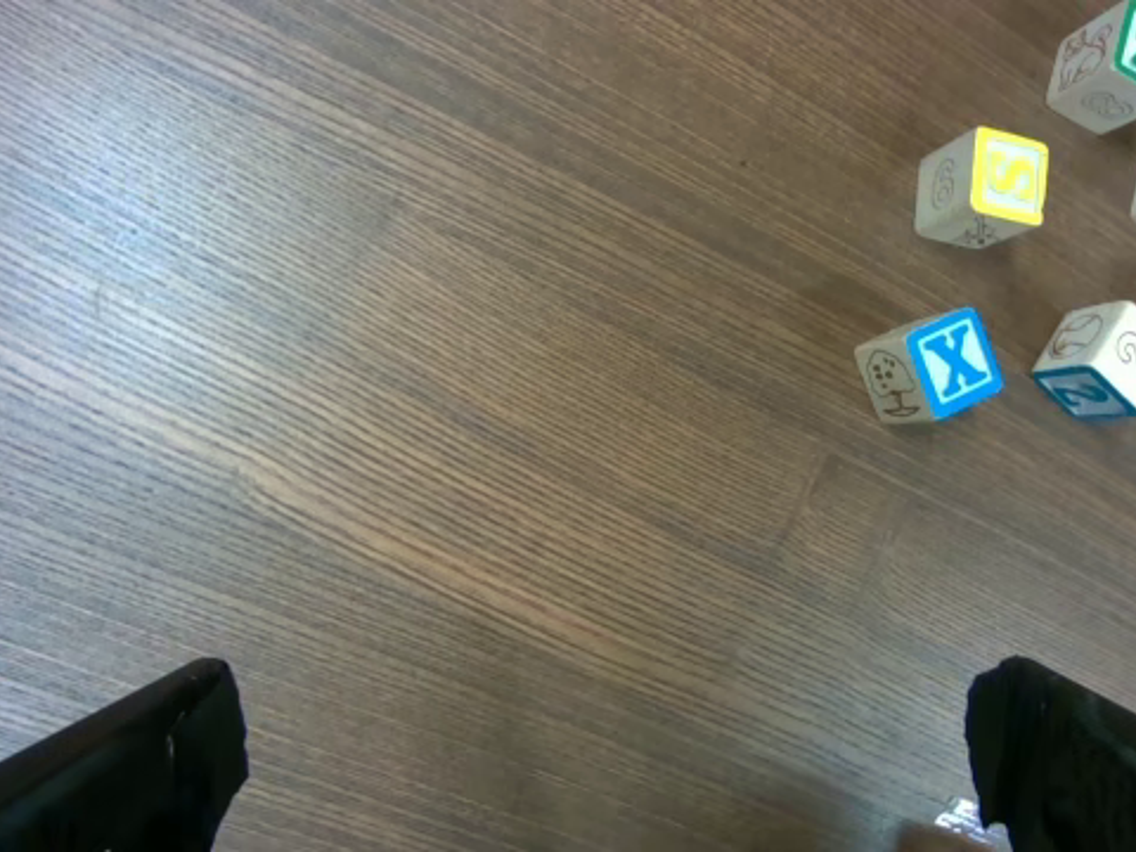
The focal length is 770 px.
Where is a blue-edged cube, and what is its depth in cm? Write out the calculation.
Pixel: (931, 370)
Endpoints: (870, 392), (990, 347)
Size in the image = √((990 − 870)² + (392 − 347)²) = 128 px
Actual size ≈ 4.1 cm
Depth = focal length × actual size ÷ size in the image = 770 × 4.1 ÷ 128 = 24.7 cm
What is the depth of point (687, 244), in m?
0.261
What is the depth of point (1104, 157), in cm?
30.9
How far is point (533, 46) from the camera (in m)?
0.252
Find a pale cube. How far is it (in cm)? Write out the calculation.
Pixel: (983, 178)
Endpoints: (918, 182), (1045, 194)
Size in the image = √((1045 − 918)² + (194 − 182)²) = 128 px
Actual size ≈ 4.2 cm
Depth = focal length × actual size ÷ size in the image = 770 × 4.2 ÷ 128 = 25.3 cm
